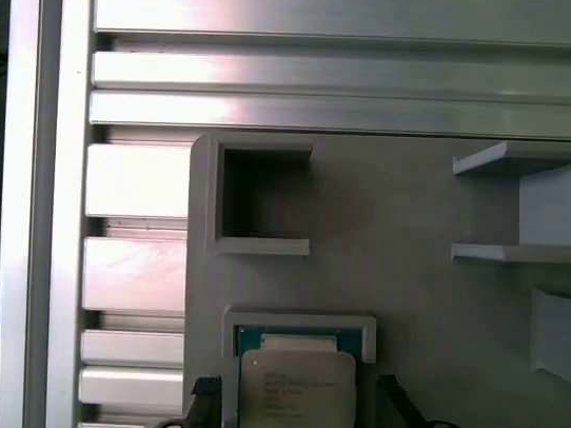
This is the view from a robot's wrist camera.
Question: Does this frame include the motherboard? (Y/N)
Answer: N.

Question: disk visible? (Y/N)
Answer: N.

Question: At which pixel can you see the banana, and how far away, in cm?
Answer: I can't tell, because I don't see any banana.

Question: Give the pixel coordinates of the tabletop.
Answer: (359, 75)

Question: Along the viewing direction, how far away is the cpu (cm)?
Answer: About 15.2 centimetres from the camera.

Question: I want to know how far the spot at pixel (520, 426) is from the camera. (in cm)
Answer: It's 16.8 centimetres away.

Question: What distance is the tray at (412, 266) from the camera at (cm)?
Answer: 17.0 centimetres or so.

